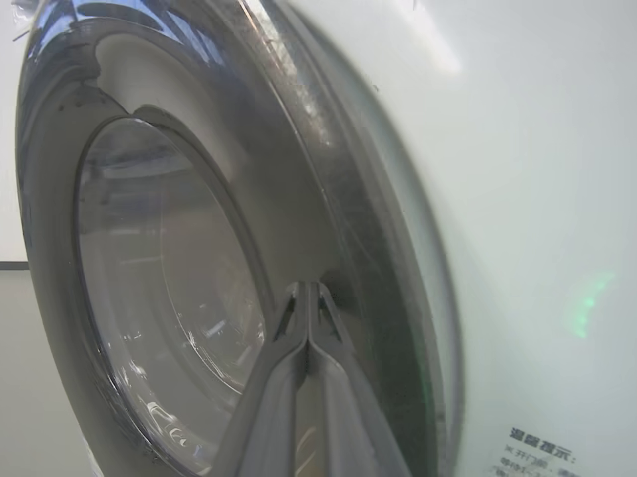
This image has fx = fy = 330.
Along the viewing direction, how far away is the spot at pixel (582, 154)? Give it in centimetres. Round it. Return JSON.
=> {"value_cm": 9}
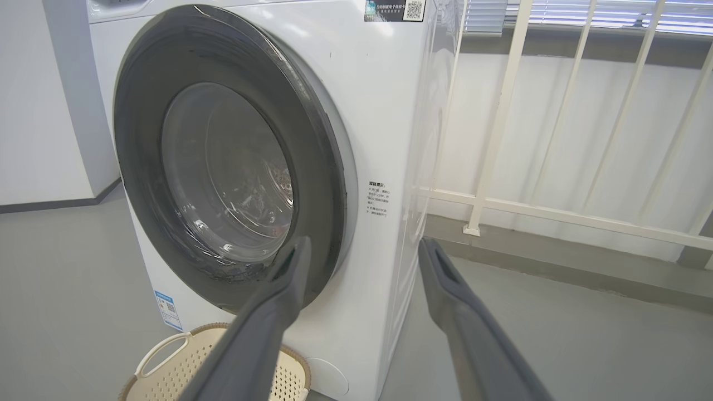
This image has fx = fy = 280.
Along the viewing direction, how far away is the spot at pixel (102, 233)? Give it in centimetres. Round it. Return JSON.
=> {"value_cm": 109}
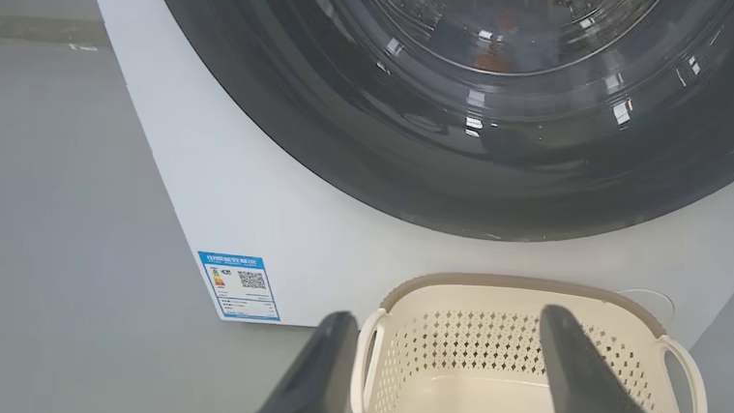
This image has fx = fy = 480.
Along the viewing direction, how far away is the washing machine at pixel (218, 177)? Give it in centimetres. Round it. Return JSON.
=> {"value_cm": 44}
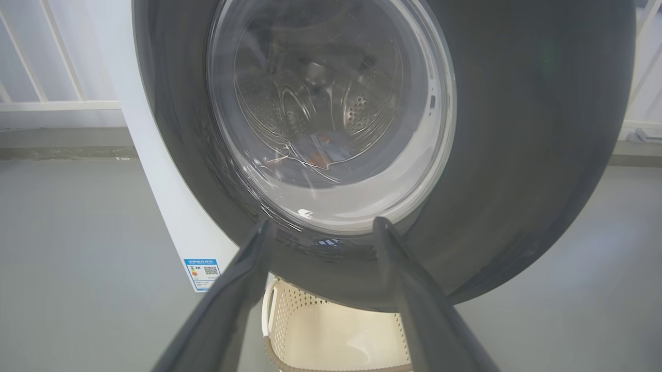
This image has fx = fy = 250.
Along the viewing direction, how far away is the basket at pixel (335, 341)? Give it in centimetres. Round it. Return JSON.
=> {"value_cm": 50}
